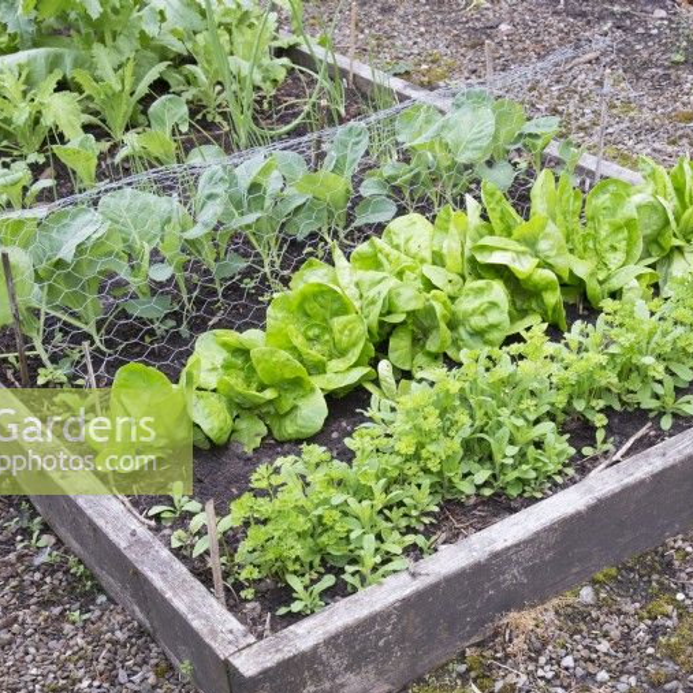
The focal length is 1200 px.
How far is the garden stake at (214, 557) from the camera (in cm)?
238.3
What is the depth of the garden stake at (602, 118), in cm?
371.9
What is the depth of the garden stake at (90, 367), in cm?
291.0
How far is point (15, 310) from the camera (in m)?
2.982
